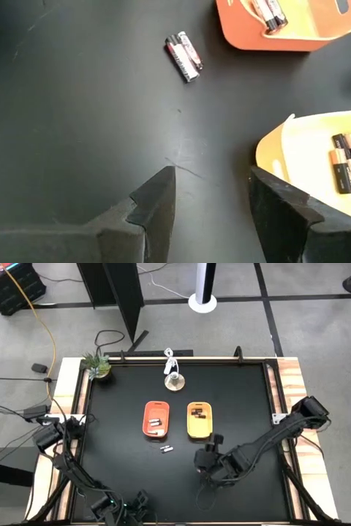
You're trying to reach the yellow tray @ (318, 153). Move left or right?

Right.

how much distance between gripper fingers and the orange tray @ (264, 42)

201 millimeters away.

Would the hand remain short of the yellow tray @ (318, 153) following a 84 millimeters forward move along its axis?

Yes

